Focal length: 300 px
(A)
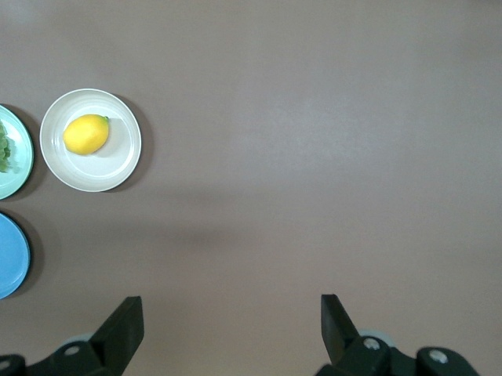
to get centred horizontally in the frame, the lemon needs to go right.
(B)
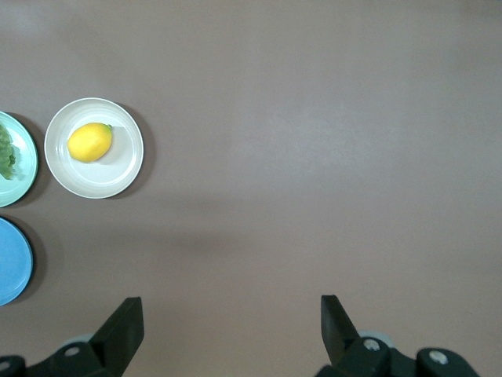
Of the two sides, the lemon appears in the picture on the left.
